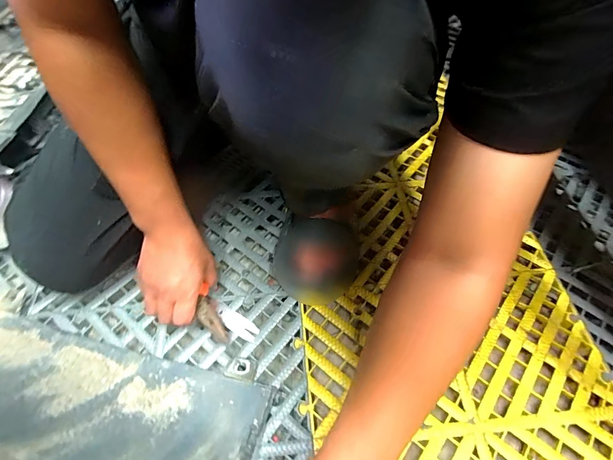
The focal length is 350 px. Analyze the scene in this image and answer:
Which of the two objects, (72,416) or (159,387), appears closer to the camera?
(72,416)

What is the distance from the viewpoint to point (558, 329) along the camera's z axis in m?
0.50

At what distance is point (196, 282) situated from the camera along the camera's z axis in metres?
0.46

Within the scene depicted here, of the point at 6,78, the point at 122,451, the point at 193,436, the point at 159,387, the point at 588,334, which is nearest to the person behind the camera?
the point at 122,451

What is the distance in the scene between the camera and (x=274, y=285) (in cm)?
54.0

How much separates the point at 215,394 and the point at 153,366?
0.307ft

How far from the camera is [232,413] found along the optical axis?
1.408 ft

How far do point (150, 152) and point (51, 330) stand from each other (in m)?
0.30

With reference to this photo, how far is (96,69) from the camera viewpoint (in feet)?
1.08

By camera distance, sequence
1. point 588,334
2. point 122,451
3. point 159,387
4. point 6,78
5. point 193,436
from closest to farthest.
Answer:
point 122,451
point 193,436
point 159,387
point 588,334
point 6,78

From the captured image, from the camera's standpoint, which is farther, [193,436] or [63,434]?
[193,436]

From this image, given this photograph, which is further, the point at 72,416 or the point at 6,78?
the point at 6,78

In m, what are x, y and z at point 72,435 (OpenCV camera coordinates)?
(-0.242, 0.211, 0.363)

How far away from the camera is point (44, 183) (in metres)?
0.44

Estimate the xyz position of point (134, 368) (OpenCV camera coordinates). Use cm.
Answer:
(-22.6, 18.1, 46.2)

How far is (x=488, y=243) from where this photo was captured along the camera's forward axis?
10.94 inches

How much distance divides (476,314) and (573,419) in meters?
0.29

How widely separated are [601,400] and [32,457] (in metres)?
0.64

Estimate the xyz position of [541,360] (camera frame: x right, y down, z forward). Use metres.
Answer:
(0.317, 0.176, 0.473)

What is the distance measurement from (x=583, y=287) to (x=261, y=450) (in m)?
0.53

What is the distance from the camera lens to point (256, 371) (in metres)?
0.46

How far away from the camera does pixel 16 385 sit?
41.2cm

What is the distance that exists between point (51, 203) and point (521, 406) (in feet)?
2.10
